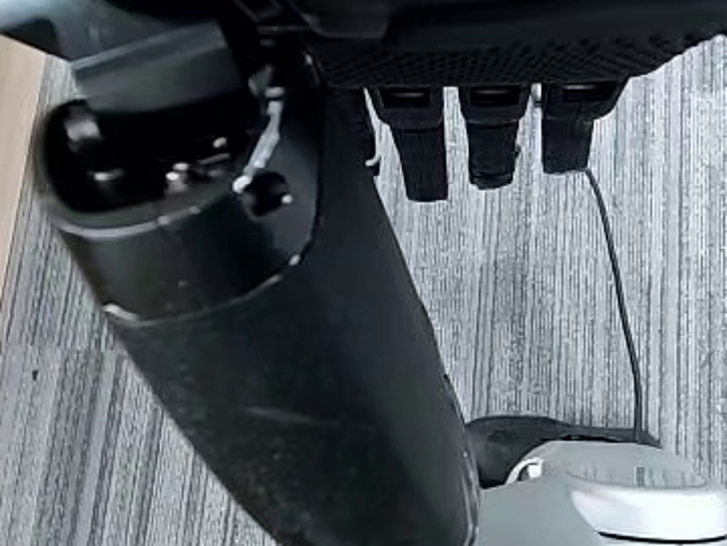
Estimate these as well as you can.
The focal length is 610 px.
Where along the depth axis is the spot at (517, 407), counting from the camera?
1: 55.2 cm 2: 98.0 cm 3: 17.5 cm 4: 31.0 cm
1: 55.2 cm
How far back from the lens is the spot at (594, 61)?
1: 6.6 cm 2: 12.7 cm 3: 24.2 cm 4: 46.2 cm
1: 6.6 cm
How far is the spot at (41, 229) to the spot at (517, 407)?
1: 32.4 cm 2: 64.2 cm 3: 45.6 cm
3: 45.6 cm
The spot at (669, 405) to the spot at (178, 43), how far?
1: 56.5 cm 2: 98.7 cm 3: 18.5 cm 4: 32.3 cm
1: 56.5 cm
